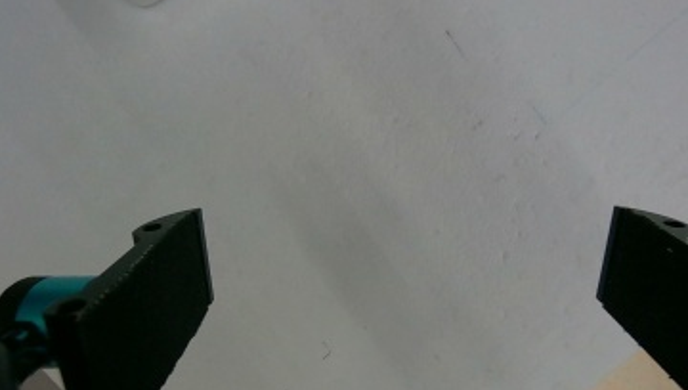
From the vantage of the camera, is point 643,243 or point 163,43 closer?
point 643,243

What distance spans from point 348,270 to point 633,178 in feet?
0.486

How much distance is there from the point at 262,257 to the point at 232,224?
0.066 ft

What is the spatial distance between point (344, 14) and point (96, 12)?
0.352 ft

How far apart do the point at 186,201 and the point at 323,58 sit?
3.50 inches

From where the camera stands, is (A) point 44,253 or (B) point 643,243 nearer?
(B) point 643,243

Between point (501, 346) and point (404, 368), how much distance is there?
0.049 meters

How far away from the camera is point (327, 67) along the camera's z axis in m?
0.189

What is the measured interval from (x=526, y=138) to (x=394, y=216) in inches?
2.91

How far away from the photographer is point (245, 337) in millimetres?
191

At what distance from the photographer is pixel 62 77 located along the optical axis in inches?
7.16

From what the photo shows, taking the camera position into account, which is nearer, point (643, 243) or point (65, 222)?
point (643, 243)

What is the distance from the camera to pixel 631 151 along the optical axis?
7.87 inches

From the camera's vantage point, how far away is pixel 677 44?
0.655ft

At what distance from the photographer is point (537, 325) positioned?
199mm

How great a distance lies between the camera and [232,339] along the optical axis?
190 mm

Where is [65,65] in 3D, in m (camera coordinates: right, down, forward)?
(-0.119, -0.055, 0.182)

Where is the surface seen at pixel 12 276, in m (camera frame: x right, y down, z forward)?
(-0.143, 0.035, 0.184)

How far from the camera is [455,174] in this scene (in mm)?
194

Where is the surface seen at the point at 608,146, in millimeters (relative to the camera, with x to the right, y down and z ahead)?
(130, -24, 199)

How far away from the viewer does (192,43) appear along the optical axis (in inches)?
7.28
